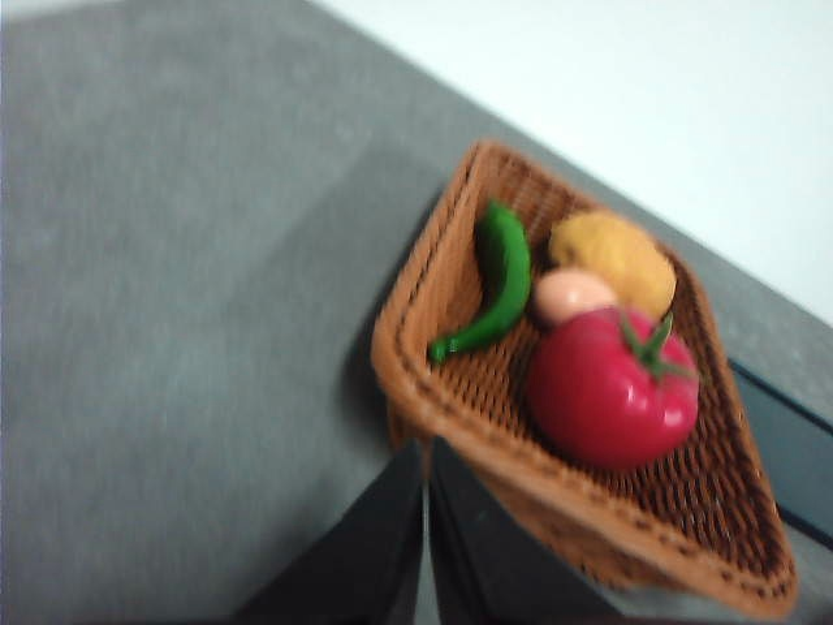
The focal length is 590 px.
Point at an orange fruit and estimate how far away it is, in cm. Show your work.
Location: (614, 258)
Endpoints: (556, 224), (674, 290)
Span in the image = √((674 - 556)² + (290 - 224)²) = 135 px
Actual span ≈ 9.1 cm
Distance = focal length × actual span / span in the image = 590 × 9.1 / 135 = 39.8 cm
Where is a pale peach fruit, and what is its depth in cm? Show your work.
Location: (569, 294)
Endpoints: (533, 304), (603, 282)
Span in the image = √((603 - 533)² + (304 - 282)²) = 73 px
Actual span ≈ 4.8 cm
Distance = focal length × actual span / span in the image = 590 × 4.8 / 73 = 38.8 cm
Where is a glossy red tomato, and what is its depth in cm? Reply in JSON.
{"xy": [612, 387], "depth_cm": 26.5}
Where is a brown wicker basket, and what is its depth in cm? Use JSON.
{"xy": [430, 391], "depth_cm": 21.1}
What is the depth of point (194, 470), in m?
0.211
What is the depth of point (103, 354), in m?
0.224
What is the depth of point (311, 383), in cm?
26.5
